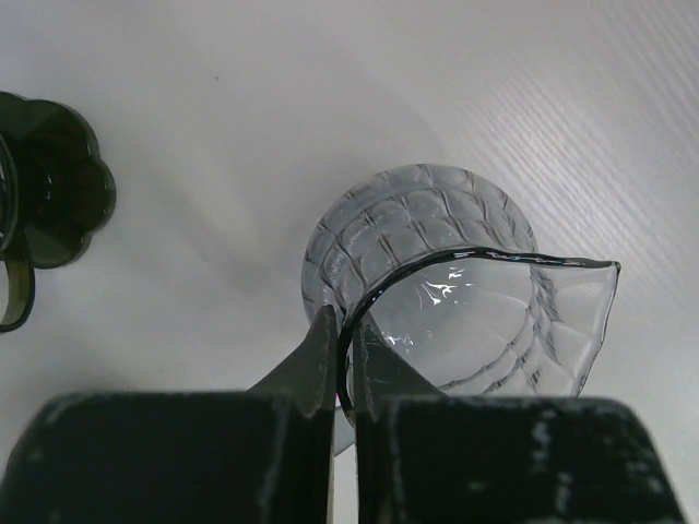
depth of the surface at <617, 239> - 23.2 cm.
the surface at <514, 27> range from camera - 21.5 cm.
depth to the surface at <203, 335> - 25.2 cm.
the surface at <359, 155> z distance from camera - 23.0 cm.
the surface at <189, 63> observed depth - 22.5 cm.
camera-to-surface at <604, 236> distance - 23.2 cm.
